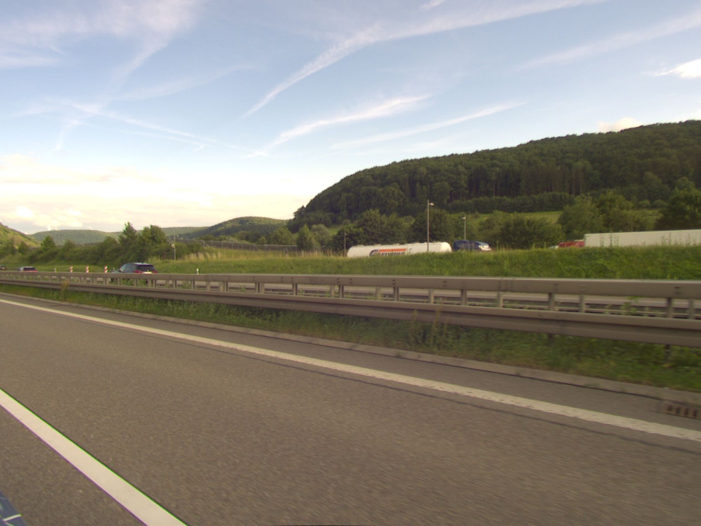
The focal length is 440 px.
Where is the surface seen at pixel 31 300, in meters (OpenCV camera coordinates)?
(-14.30, 1.65, 18.75)

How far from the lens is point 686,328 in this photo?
5294 millimetres

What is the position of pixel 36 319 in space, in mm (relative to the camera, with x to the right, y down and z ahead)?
(-9005, 1580, 11980)

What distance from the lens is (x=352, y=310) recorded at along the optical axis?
826cm

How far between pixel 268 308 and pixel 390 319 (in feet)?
10.4

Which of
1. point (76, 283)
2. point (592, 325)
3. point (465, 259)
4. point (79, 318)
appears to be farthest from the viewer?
point (465, 259)

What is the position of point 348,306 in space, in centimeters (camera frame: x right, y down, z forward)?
(-6, 81, 831)

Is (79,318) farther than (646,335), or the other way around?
(79,318)

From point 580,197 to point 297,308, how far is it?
58614 millimetres

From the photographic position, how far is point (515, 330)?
22.4 ft

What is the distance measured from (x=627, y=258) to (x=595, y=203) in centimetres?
3728

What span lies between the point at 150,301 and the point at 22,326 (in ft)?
12.0

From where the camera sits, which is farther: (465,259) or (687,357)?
(465,259)

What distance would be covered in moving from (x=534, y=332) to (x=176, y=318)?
29.1 feet

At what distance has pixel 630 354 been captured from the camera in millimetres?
5854

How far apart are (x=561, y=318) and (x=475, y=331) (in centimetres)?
133

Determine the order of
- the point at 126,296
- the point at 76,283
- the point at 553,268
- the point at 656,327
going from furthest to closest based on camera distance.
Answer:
the point at 553,268, the point at 76,283, the point at 126,296, the point at 656,327

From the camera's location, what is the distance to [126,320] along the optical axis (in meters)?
11.7

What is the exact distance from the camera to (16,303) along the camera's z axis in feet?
57.5

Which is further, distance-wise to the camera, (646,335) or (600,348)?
(600,348)

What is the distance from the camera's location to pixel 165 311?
39.8ft

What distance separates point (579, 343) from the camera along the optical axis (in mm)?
6286

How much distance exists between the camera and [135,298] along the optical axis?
47.5 feet
